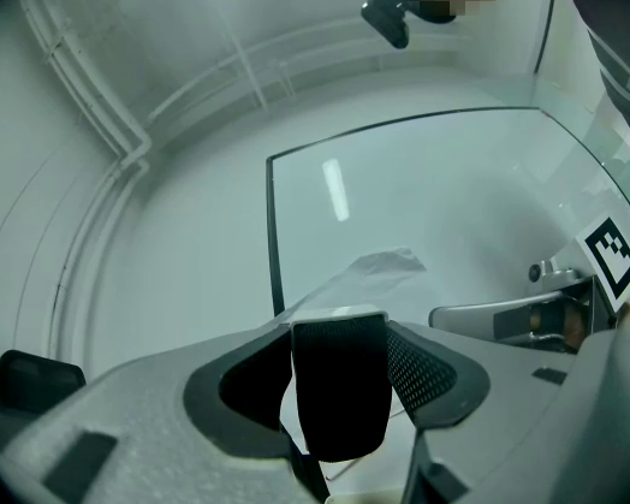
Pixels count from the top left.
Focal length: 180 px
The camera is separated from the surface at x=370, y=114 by 0.99 m.
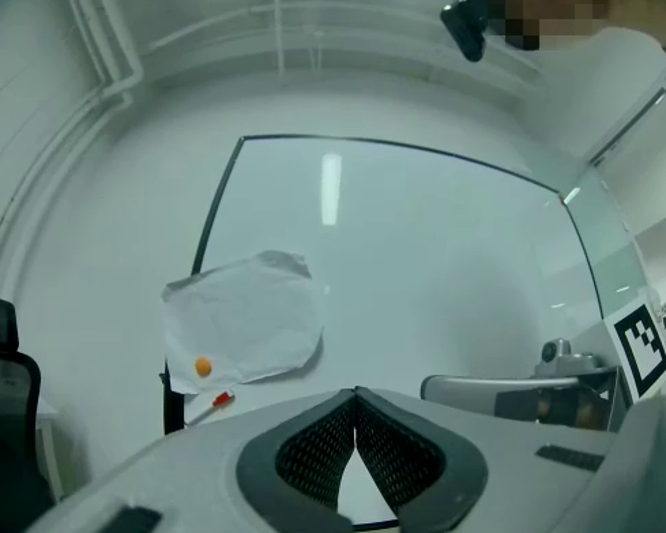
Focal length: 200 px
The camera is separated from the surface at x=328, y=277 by 0.38 m.
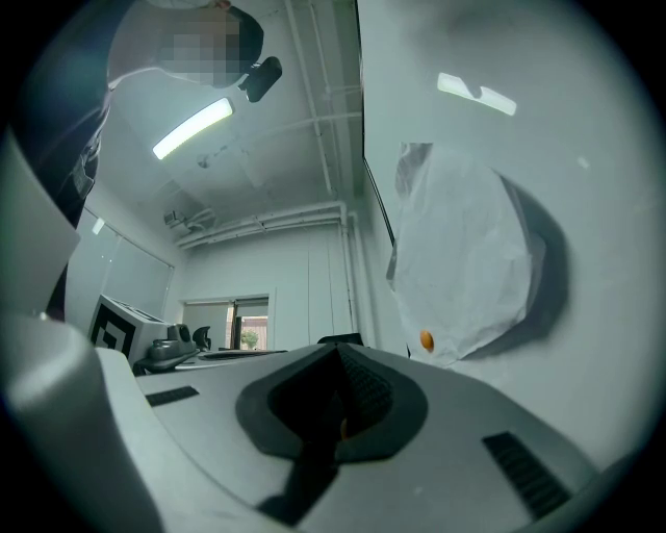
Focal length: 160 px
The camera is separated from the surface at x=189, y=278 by 2.66 m.
